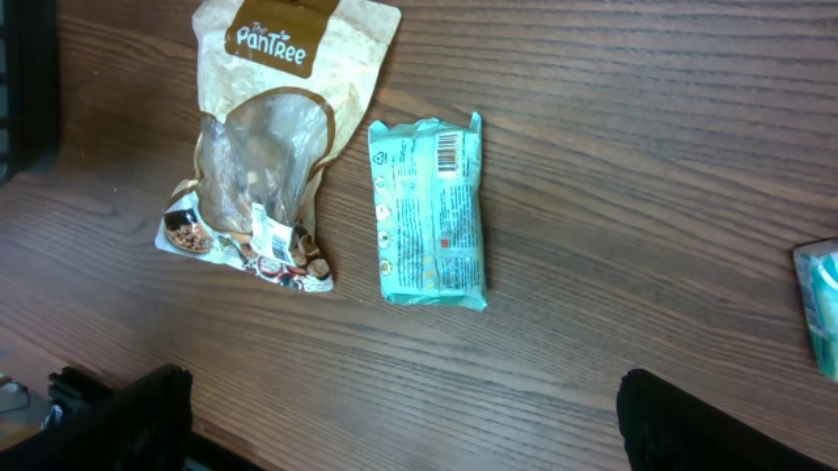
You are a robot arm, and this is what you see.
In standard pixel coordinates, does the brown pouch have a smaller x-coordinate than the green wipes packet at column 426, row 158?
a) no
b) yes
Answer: b
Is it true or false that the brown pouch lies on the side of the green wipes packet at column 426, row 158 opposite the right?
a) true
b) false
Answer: a
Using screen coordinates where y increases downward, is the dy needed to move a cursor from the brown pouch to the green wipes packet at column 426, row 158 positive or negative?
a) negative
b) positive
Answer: b
